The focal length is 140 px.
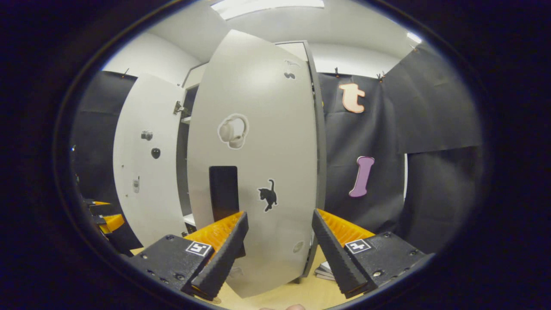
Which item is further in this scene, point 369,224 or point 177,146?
point 369,224

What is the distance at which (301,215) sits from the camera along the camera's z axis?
0.27 m

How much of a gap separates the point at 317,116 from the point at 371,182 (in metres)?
0.71

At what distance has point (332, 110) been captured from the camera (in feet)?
2.60

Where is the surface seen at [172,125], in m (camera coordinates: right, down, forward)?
(-0.377, -0.132, 0.377)

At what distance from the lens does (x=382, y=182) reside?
0.67 meters

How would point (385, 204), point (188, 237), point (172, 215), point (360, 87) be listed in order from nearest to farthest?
point (188, 237), point (172, 215), point (385, 204), point (360, 87)

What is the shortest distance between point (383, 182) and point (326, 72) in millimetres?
1020

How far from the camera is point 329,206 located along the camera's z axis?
0.77 m

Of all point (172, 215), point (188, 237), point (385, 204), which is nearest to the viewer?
point (188, 237)

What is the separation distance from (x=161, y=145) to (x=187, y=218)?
329mm

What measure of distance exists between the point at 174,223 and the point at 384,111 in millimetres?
1368

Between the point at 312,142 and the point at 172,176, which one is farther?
the point at 172,176

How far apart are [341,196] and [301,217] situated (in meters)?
0.61

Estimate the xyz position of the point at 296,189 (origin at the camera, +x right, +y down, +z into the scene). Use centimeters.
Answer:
(4.0, 7.2, 26.3)

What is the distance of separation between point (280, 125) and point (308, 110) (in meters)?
0.10

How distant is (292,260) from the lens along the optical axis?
0.26 meters

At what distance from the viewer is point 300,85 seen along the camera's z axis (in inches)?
11.07

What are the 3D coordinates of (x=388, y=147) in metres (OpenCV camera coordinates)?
(0.730, -0.071, 0.667)

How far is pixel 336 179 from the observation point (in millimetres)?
769

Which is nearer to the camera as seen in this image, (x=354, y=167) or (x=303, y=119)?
(x=303, y=119)

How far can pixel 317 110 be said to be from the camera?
30.4cm

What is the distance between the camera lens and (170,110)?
0.35 meters
